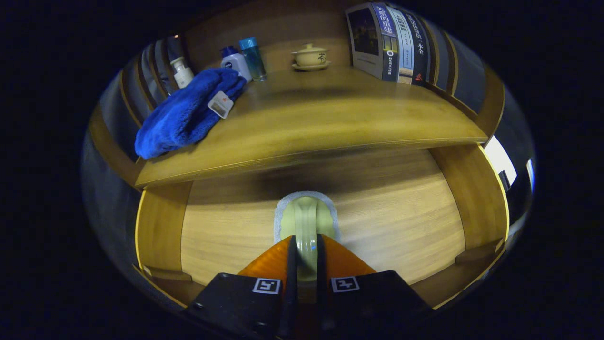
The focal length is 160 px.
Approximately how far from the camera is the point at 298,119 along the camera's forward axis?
146 millimetres

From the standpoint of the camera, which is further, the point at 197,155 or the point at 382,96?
the point at 382,96

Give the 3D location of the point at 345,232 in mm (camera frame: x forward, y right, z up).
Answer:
(179, 55, -92)

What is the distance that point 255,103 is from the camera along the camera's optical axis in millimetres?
197

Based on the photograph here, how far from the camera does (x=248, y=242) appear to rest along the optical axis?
193 mm

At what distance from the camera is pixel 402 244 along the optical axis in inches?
5.98

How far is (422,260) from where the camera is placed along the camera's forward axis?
12.8 centimetres

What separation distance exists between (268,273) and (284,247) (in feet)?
0.122

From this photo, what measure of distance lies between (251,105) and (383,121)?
17.4 centimetres

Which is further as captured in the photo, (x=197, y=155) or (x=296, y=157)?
(x=197, y=155)

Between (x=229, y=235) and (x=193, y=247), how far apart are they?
0.095m

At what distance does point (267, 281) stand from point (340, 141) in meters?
0.118

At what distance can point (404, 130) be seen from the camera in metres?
0.116

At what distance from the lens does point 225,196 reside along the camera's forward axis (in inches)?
9.62

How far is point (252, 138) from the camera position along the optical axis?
0.138 metres

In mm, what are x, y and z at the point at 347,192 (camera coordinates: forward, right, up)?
(212, 64, -36)

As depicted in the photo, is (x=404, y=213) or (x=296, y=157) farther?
(x=404, y=213)

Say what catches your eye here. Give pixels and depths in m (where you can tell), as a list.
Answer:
- drawer [402,213]: 0.178 m
- wooden worktop [331,118]: 0.139 m
- blue towel [186,113]: 0.122 m
- lidded cup [310,56]
- pale green brush [306,220]
